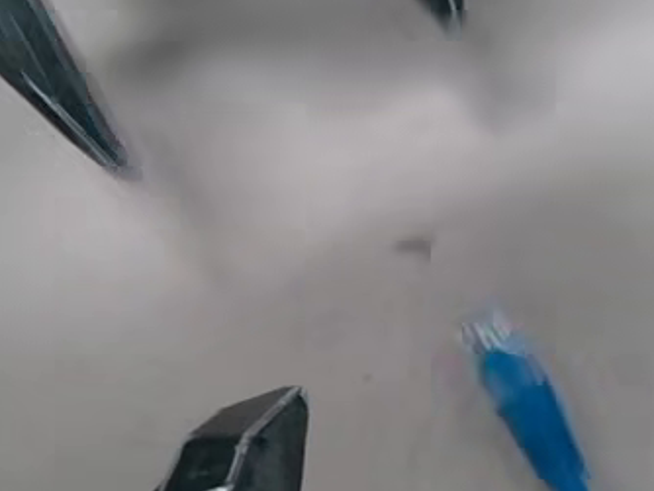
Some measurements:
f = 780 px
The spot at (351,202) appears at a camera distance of 0.188 meters.
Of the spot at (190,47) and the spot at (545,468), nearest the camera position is the spot at (545,468).
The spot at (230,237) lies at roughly 0.185 meters from the camera.
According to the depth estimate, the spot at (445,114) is 0.198 meters from the camera.
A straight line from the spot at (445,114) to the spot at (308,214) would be 0.045 meters long.
